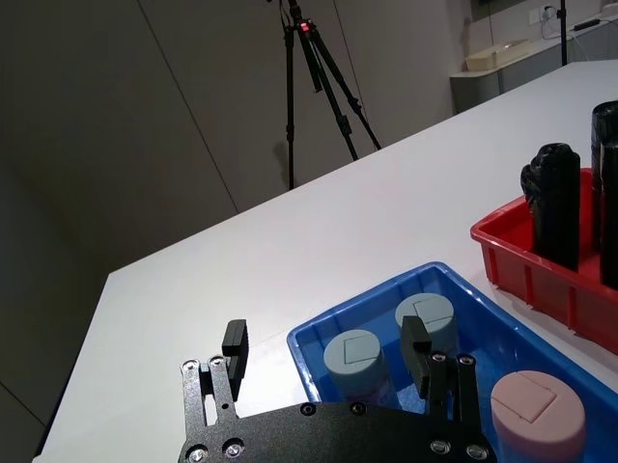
> Could you estimate how far the white counter at <319, 222> is from the camera? [mm] No need to be exact. Spell it out.
Seven hundred ten millimetres
> Is the blue box at <503, 322> located more distant from the camera compared to the surface at <93, 252>? True or false?
False
> How far into the scene is the pink tub at <538, 417>, counting from the camera? [mm] No need to be exact. Spell it out.
Two hundred twenty-five millimetres
> Camera distance of the red tray at <541, 265>? [mm] No need to be exact. Spell it out.
Three hundred thirty-six millimetres
> From where the camera stands, is the surface at <399, 435> or the surface at <403, 85> closer?
The surface at <399, 435>
> What distance is the surface at <323, 135> from the camera at? [mm] No need to be exact. Spell it out.
Two thousand one hundred seventeen millimetres
> Tell me: the surface at <580, 338> or the surface at <417, 438>, which is nearer the camera?
The surface at <417, 438>
> What's the straight distance from the red tray at <541, 265> over to the white counter at <319, 222>? [mm] No need to be exact. Spell it out.
Four hundred twenty-one millimetres
